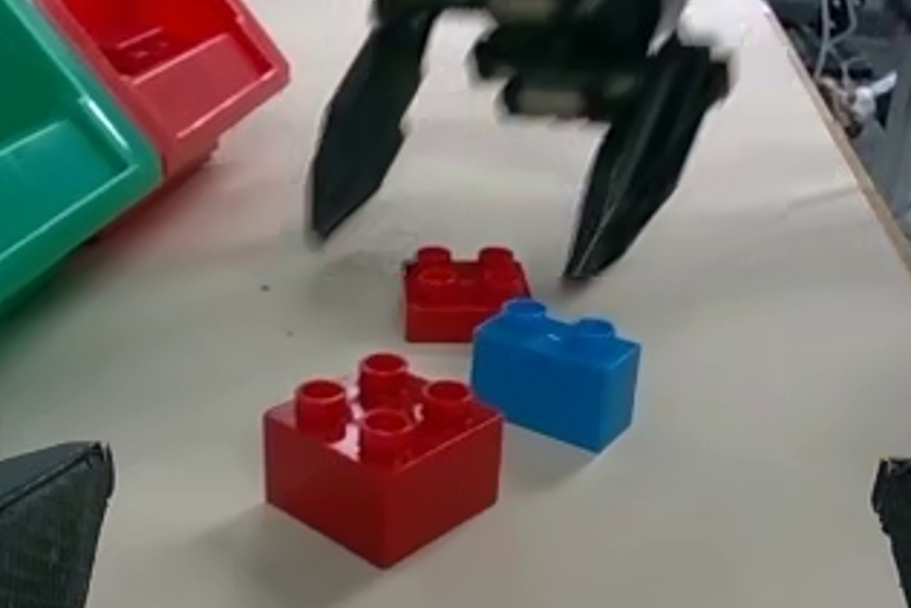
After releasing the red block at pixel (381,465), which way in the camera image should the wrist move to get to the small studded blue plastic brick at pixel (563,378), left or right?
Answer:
right
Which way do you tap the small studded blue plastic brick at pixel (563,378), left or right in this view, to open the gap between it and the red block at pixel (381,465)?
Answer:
right
